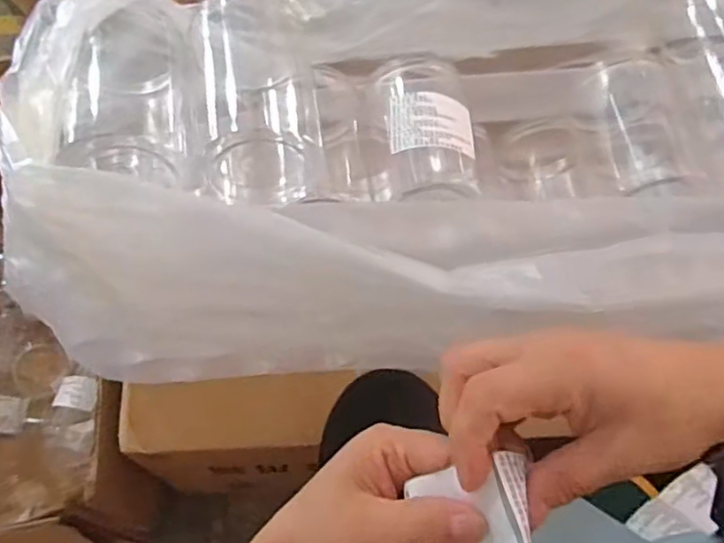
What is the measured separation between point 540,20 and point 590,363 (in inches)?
15.92

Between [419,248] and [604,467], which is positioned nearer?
[604,467]

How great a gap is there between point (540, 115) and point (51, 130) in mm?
405

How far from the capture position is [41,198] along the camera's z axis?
39.8 centimetres

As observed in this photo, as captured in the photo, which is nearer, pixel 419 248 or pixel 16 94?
pixel 16 94

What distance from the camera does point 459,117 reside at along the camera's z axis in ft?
1.638

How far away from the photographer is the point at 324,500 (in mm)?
284

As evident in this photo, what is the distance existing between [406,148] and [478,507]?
0.286 meters

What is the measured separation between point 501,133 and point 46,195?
39.5cm

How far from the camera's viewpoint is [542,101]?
1.919ft

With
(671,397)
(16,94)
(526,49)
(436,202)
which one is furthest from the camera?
(526,49)

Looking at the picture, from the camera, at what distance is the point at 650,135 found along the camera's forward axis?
0.606 metres

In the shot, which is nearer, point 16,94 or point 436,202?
point 16,94

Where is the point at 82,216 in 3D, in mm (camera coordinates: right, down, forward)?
(-178, -34, 409)

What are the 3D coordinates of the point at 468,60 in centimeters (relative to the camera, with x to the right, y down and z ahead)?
(9.7, -19.1, 61.2)

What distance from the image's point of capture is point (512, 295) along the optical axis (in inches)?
17.26

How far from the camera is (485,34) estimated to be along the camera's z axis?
58.2cm

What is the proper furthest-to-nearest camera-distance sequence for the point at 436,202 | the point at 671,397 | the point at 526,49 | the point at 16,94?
the point at 526,49, the point at 436,202, the point at 16,94, the point at 671,397

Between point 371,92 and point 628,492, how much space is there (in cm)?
46.6

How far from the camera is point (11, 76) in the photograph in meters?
0.406

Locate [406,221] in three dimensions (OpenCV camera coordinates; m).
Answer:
(0.032, -0.036, 0.489)

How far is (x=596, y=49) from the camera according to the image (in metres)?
0.586

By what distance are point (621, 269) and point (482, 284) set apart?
0.092 metres
